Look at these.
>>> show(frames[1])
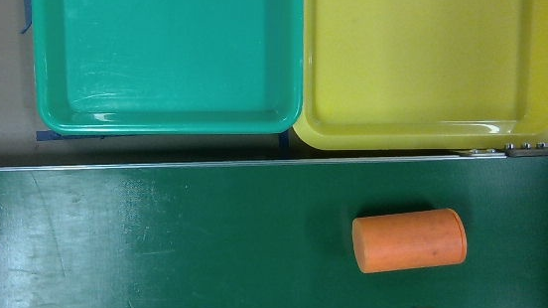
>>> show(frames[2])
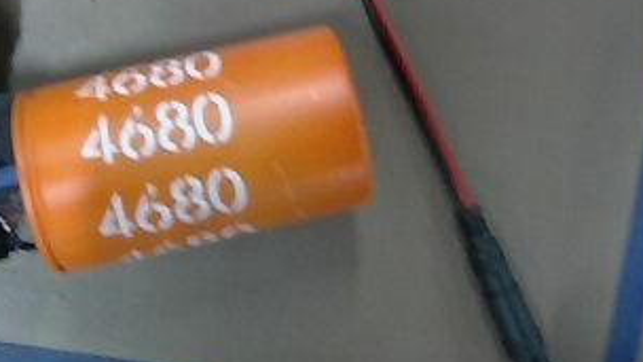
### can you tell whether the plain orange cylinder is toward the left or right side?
left

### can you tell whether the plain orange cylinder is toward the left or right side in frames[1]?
right

